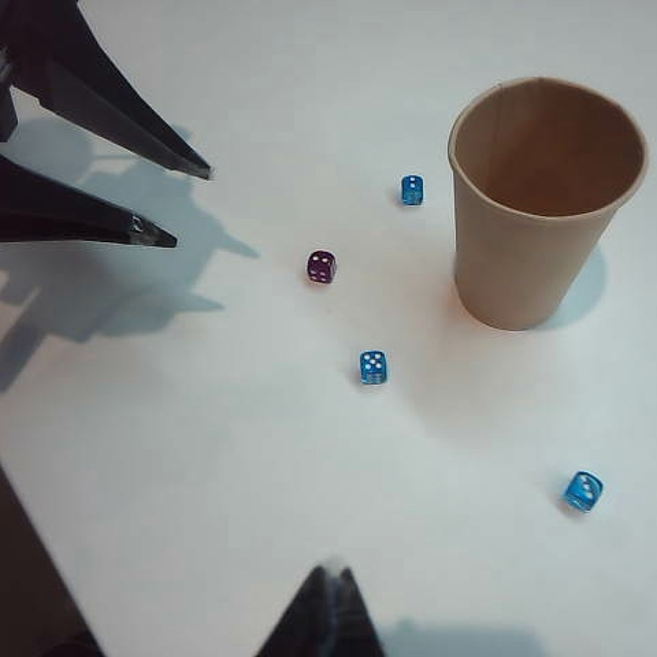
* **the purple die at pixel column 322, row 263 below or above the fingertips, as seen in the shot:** above
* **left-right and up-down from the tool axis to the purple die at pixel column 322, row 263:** left by 3 centimeters, down by 5 centimeters
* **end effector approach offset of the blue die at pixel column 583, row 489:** 12 centimeters
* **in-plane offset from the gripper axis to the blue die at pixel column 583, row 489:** right by 8 centimeters, down by 10 centimeters
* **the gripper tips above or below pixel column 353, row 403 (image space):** below
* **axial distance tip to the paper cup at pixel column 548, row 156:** 22 centimeters
